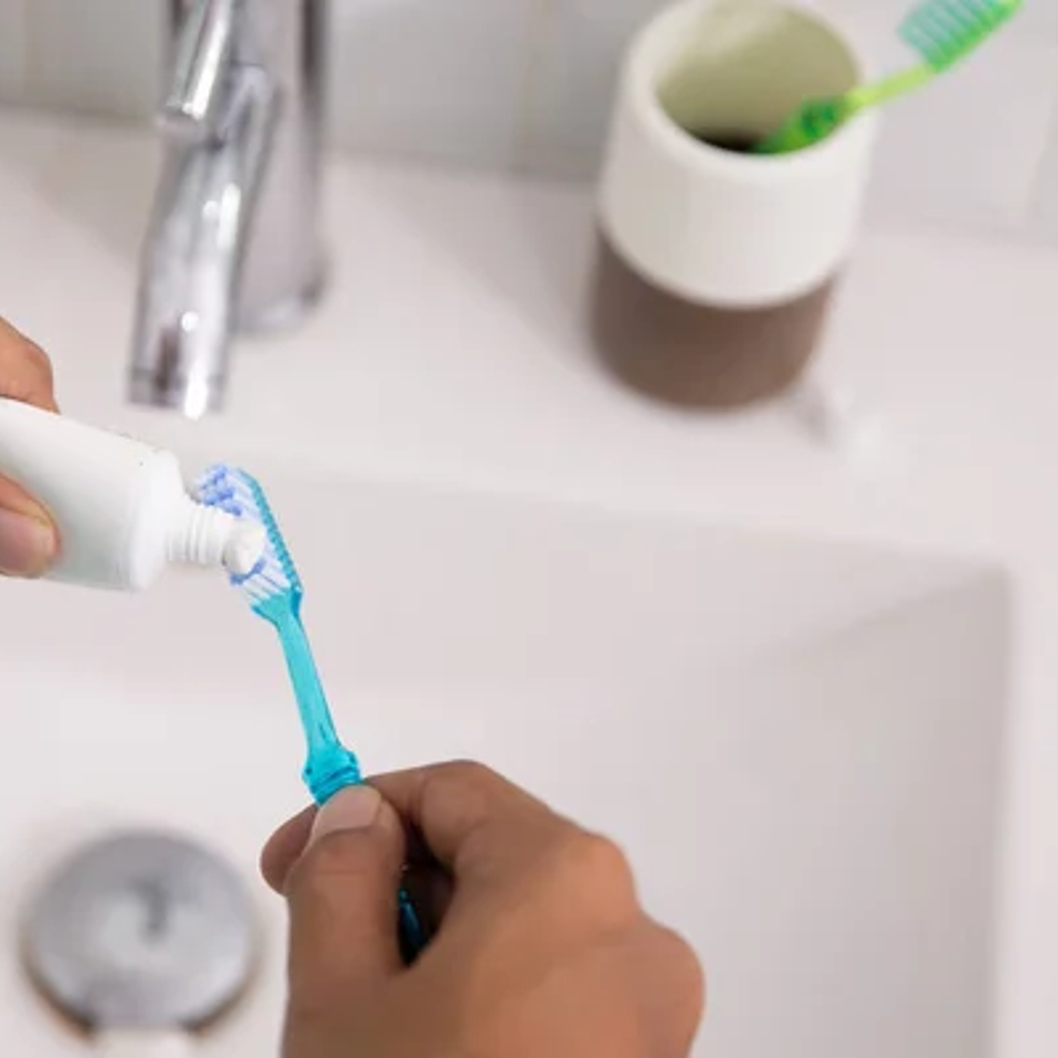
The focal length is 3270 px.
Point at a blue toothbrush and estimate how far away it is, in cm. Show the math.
Position in the image: (297, 651)
Endpoints: (223, 466), (413, 958)
Span in pixels = sqrt((413 - 223)^2 + (958 - 466)^2) = 527 px
True span ≈ 11.5 cm
Depth = focal length * true span / span in pixels = 3270 * 11.5 / 527 = 71.4 cm
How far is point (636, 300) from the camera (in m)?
0.807
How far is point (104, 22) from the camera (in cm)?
86.3
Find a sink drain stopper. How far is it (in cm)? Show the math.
Position in the image: (141, 937)
Endpoints: (25, 945), (255, 929)
Span in pixels = sqrt((255 - 25)^2 + (945 - 929)^2) = 231 px
True span ≈ 5.8 cm
Depth = focal length * true span / span in pixels = 3270 * 5.8 / 231 = 82.1 cm
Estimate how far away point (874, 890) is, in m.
0.789
